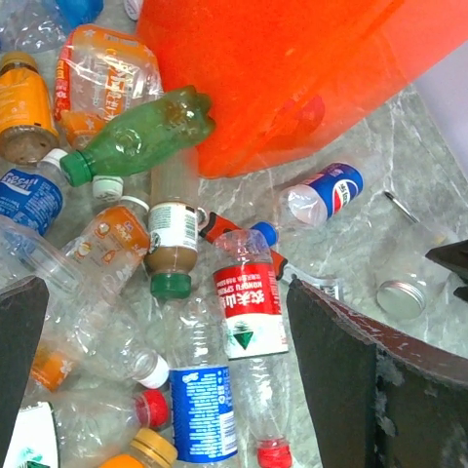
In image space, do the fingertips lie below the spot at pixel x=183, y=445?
no
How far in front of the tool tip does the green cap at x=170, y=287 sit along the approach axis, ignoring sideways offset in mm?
140 mm
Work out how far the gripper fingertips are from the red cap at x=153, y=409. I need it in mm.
266 mm
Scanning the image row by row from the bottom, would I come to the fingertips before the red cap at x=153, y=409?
no
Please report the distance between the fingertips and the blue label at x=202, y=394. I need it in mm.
251 mm
